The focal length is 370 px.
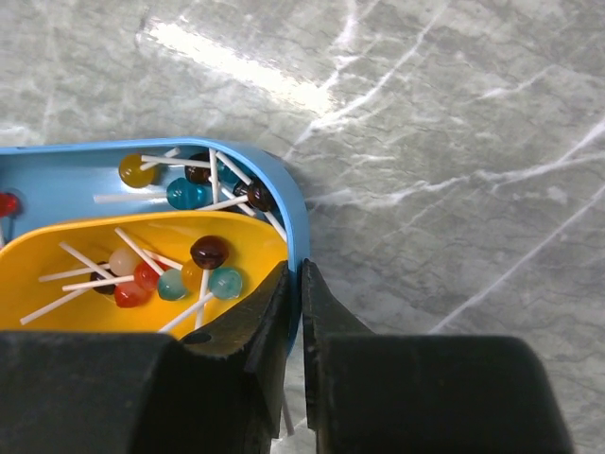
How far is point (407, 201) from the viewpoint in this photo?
16.5cm

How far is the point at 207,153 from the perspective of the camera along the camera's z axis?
16.2 cm

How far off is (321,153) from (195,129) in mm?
61

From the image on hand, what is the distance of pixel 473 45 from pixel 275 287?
0.405 ft

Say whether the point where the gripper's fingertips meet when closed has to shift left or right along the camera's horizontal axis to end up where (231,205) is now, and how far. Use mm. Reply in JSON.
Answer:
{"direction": "left", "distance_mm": 29}

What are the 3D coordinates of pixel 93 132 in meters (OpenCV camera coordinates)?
(-0.108, -0.046, 0.184)

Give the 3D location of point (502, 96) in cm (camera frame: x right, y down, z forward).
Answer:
(7.9, -5.3, 15.0)

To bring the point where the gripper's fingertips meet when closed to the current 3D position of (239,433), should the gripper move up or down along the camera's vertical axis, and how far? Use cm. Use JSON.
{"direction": "down", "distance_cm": 2.3}

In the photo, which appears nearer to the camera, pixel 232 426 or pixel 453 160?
pixel 232 426

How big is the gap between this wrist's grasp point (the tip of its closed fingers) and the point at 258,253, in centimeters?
2.3

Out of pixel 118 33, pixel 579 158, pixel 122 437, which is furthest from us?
pixel 118 33

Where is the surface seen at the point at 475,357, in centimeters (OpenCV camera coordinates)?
(1.5, 1.2, 3.3)

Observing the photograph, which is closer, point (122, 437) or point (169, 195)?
point (122, 437)

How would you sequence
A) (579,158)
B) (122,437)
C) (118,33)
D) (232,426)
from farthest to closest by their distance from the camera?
1. (118,33)
2. (579,158)
3. (232,426)
4. (122,437)

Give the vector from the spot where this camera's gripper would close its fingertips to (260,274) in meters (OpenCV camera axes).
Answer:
(-0.017, 0.004, 0.019)

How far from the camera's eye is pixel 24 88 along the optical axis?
0.610 feet

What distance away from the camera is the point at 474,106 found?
0.153 m

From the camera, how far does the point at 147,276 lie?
0.168 metres

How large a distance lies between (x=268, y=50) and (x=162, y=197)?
0.273 feet

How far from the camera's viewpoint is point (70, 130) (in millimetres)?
186

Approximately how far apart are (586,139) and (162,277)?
18.7 centimetres

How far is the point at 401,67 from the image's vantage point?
0.507 feet

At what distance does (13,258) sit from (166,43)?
0.368 feet

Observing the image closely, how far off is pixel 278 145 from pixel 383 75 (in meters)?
0.054

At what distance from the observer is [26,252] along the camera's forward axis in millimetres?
148

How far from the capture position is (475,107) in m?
0.153

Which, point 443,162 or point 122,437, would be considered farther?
point 443,162
